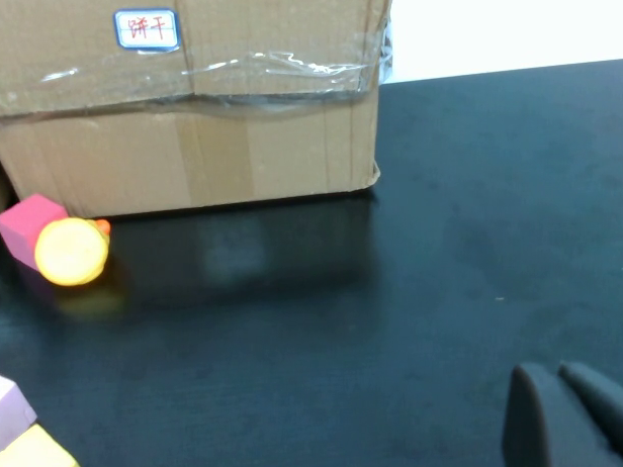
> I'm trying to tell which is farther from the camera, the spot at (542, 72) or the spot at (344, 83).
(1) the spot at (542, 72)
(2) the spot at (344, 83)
(1) the spot at (542, 72)
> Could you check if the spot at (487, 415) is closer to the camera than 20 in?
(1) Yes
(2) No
(1) Yes
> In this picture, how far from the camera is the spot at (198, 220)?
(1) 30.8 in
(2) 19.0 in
(2) 19.0 in
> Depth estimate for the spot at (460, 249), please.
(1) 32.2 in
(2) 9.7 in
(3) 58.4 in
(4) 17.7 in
(4) 17.7 in
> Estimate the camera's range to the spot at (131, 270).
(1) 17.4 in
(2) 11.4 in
(1) 17.4 in
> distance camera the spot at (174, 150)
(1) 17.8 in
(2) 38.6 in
(1) 17.8 in
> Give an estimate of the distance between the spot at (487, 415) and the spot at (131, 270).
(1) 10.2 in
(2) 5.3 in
(1) 10.2 in
